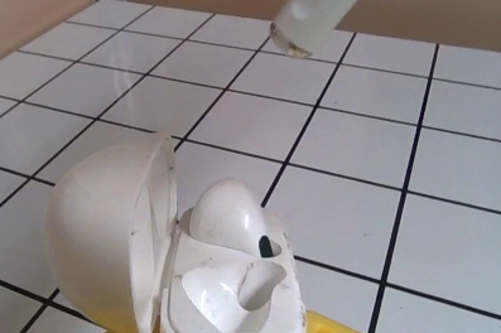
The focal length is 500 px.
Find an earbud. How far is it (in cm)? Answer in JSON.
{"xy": [227, 218], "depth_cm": 8.2}
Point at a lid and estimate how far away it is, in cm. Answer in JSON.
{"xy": [111, 206], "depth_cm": 6.9}
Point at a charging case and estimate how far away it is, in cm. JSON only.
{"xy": [129, 265], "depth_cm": 6.6}
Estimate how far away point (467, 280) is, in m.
0.329
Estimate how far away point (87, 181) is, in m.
0.072
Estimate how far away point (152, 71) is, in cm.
58.5
